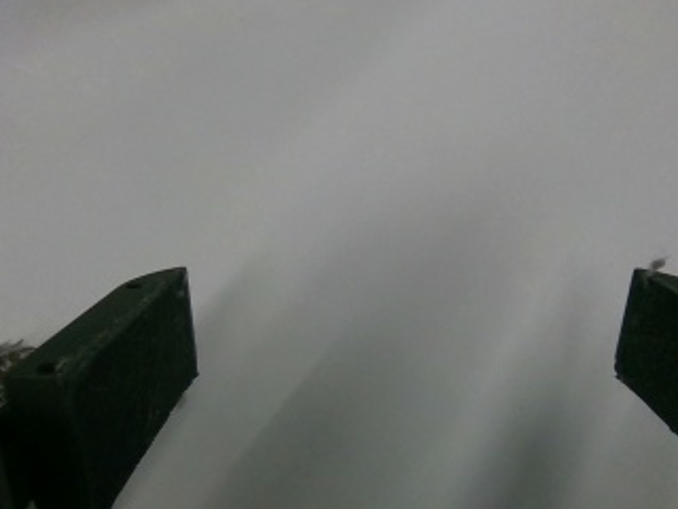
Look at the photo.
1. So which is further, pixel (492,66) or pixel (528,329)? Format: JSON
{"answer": "pixel (492,66)"}
